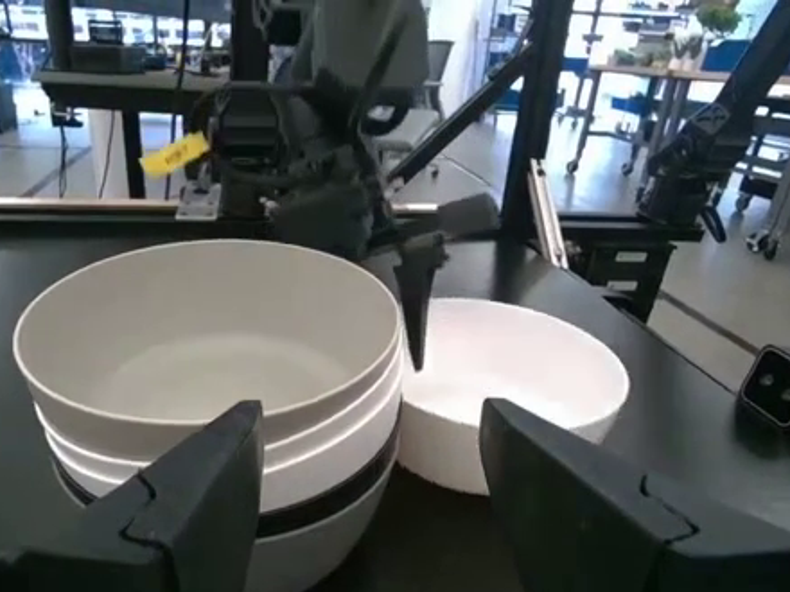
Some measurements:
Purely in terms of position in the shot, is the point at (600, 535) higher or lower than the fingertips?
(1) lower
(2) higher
1
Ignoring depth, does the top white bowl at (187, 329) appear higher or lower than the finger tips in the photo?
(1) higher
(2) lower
1
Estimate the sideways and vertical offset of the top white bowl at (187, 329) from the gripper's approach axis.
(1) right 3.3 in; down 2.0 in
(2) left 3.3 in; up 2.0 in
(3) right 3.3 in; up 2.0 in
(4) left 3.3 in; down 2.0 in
4
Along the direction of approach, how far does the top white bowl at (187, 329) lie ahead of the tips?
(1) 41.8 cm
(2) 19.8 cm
2
